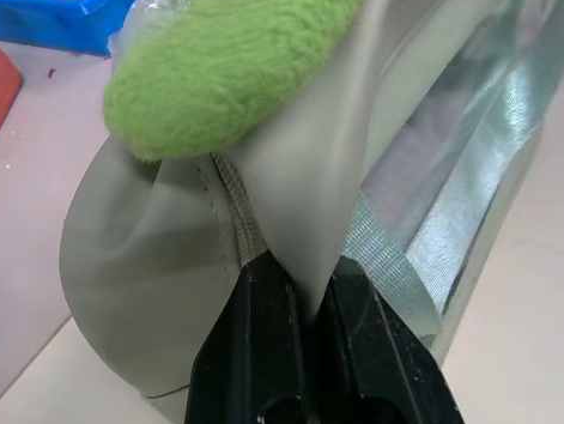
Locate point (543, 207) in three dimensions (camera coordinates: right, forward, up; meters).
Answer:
(0.136, 0.253, 0.002)

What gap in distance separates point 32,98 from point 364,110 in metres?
0.43

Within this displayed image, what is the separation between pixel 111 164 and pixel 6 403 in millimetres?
207

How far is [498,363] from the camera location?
208 millimetres

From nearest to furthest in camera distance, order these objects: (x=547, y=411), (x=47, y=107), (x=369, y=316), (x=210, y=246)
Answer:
(x=369, y=316), (x=210, y=246), (x=547, y=411), (x=47, y=107)

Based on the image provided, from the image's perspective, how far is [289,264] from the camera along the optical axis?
7.9 centimetres

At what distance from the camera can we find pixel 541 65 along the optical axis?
204 millimetres

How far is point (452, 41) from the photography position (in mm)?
129

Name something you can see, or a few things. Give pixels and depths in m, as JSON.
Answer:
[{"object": "keychain", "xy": [246, 47], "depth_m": 0.072}]

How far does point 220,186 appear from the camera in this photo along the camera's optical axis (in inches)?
3.62

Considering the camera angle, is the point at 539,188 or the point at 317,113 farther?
the point at 539,188

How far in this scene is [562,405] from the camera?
19.4 cm

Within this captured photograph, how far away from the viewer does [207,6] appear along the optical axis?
7.7 cm

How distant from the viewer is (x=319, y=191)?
0.245 feet

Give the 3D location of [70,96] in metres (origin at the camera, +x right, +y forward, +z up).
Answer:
(-0.189, 0.418, 0.103)

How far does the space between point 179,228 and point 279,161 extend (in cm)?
3.7

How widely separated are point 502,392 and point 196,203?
0.560ft

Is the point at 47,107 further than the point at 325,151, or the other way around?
the point at 47,107
